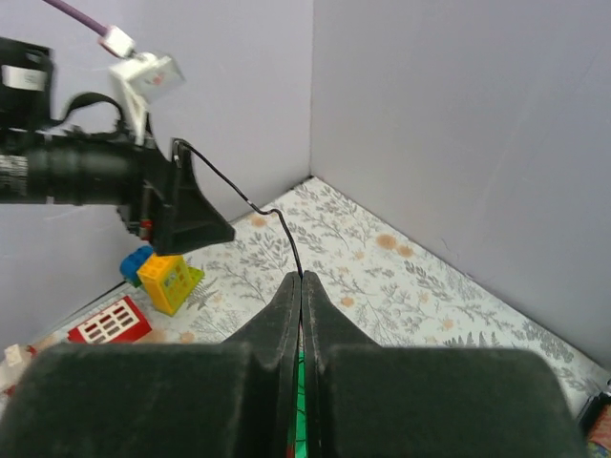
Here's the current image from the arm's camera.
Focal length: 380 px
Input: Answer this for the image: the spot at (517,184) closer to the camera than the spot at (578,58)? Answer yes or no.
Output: no
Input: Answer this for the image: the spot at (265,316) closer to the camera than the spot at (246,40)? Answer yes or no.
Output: yes
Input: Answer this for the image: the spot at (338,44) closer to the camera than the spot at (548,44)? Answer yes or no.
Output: no
